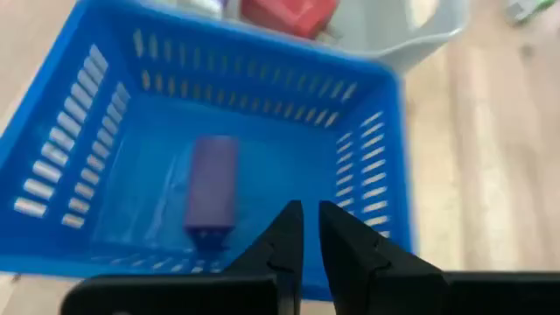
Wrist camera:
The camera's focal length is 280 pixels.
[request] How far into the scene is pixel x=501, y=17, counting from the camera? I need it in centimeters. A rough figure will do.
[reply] 30
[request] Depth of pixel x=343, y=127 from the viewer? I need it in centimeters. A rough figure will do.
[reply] 18
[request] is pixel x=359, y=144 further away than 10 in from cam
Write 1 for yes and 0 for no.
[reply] 0
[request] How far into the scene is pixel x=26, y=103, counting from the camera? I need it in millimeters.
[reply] 98
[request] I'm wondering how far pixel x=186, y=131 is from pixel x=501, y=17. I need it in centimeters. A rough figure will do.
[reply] 35
